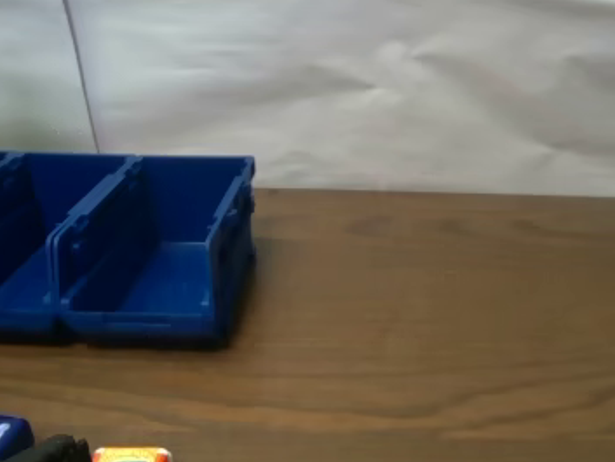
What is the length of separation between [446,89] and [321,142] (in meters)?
0.137

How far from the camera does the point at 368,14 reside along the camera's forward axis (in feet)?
1.769

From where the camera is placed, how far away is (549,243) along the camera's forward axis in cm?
50.8

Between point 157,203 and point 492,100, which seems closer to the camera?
point 157,203

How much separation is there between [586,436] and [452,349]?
10.3 centimetres

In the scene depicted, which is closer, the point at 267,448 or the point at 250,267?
the point at 267,448

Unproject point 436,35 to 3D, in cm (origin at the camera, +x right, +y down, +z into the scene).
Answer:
(12.3, -18.4, 54.0)

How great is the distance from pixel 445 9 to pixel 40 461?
1.741 ft

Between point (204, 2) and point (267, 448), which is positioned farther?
point (204, 2)

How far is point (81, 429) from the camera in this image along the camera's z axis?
0.330 metres

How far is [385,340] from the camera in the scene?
0.392 m

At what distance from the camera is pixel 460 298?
435mm

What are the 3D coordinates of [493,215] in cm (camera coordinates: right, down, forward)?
(18.9, -1.6, 56.3)

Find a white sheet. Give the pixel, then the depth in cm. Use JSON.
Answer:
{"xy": [507, 68], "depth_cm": 54.6}

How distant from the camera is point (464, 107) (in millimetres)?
567

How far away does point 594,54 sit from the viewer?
530mm

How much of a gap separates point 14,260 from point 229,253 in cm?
19.6

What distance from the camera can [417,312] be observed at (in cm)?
42.0
